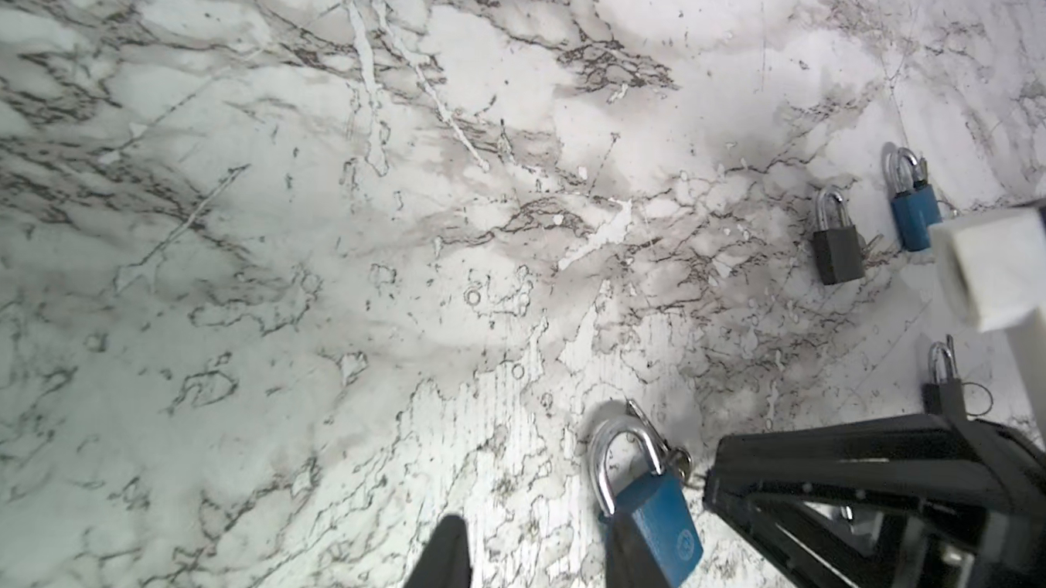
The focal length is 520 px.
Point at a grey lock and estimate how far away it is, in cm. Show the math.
Location: (837, 249)
Edges: (824, 188), (845, 282)
Apparent span = sqrt((845 - 824)^2 + (282 - 188)^2) = 96 px
Actual span: about 5.1 cm
Depth = focal length * actual span / apparent span = 520 * 5.1 / 96 = 27.6 cm
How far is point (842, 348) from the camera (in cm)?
29.2
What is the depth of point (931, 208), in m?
0.335
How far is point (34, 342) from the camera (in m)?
0.129
